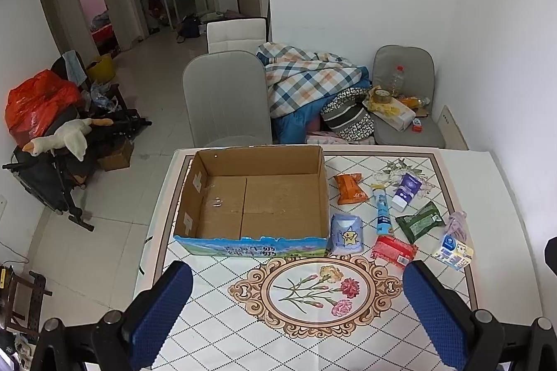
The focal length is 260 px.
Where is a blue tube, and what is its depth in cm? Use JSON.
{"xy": [382, 214], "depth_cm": 61.1}
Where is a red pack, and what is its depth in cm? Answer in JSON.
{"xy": [394, 250], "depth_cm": 56.1}
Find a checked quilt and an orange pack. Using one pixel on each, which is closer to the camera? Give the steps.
Checked quilt: pixel (308, 79), depth ≈ 114.3 cm
Orange pack: pixel (349, 188), depth ≈ 64.9 cm
Comparison: 64.9 < 114.3
Closer to the camera: orange pack
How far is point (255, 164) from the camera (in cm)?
68.4
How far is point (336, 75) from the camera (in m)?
1.156
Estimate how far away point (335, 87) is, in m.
1.166
